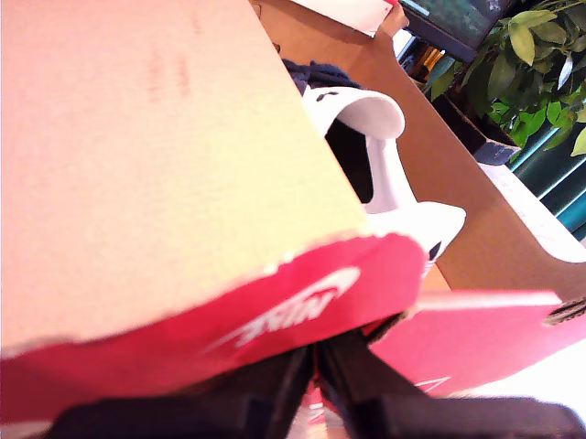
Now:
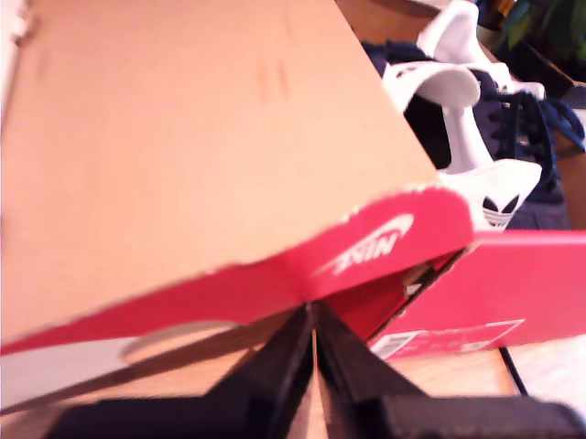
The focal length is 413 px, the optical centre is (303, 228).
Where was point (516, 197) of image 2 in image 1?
[438, 244]
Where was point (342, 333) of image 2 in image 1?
on the gripper
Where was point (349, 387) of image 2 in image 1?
on the gripper
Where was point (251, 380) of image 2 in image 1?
on the gripper
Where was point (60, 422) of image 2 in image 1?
on the gripper
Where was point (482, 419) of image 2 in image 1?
on the gripper
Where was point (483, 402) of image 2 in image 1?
on the gripper
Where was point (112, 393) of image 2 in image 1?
out of view
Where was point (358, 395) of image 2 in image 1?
on the gripper
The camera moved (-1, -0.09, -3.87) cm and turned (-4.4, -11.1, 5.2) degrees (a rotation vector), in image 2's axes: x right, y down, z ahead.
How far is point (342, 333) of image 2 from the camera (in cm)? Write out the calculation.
Match in image 1: it moves with the camera, so can't triangulate
Estimated depth ≈ 10.7 cm
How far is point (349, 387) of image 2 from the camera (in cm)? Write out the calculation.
Match in image 1: it moves with the camera, so can't triangulate
Estimated depth ≈ 8.2 cm
